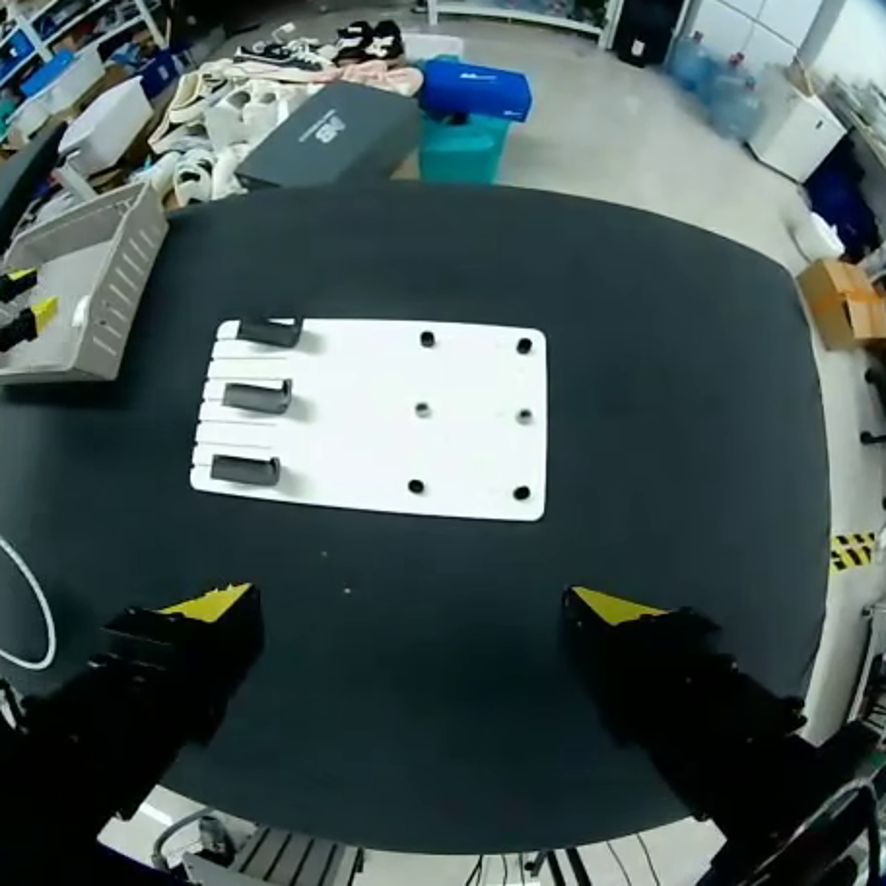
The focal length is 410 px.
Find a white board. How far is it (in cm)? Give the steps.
Position in the image: (389, 414)
Endpoints: (366, 509), (379, 321)
Size in the image = √((379 − 366)² + (509 − 321)²) = 188 px
Actual size ≈ 15.8 cm
Distance = focal length × actual size / size in the image = 410 × 15.8 / 188 = 34.5 cm
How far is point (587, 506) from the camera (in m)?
0.308
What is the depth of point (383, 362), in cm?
33.4
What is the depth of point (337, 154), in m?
0.564
